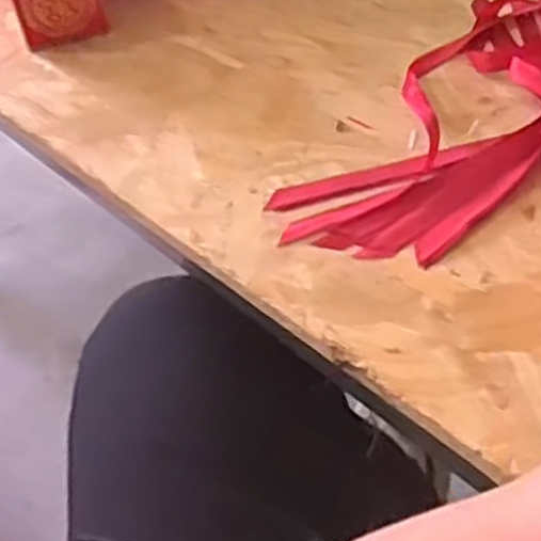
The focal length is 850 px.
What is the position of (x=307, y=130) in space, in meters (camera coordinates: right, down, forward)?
(0.030, -0.114, 0.689)

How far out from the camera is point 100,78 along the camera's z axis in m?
0.773

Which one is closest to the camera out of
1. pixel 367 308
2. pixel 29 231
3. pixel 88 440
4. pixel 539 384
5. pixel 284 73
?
pixel 539 384

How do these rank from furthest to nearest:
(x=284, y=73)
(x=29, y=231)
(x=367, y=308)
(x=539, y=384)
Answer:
1. (x=29, y=231)
2. (x=284, y=73)
3. (x=367, y=308)
4. (x=539, y=384)

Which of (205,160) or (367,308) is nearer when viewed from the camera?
(367,308)

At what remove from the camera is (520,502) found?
0.964 ft

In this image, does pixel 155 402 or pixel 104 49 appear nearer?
pixel 155 402

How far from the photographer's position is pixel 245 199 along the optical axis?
2.105ft

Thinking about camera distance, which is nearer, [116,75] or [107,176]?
[107,176]

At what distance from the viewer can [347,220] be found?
0.613 meters

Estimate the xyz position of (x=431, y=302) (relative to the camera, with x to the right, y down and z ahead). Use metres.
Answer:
(0.105, 0.021, 0.556)

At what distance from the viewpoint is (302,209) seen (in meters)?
0.626

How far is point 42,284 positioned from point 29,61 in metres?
0.693

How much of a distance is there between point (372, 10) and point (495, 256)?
0.343 meters

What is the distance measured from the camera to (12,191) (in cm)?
169.0

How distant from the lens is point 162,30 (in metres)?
0.820

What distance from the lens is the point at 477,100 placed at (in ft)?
2.279

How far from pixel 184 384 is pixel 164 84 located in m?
0.281

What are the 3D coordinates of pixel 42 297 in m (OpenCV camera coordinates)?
(-0.357, 0.038, 1.391)

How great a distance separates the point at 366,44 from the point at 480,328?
0.342 m

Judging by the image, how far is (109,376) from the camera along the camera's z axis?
2.070 feet

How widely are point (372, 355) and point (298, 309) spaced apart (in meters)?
0.061

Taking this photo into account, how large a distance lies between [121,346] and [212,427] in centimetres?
8.8
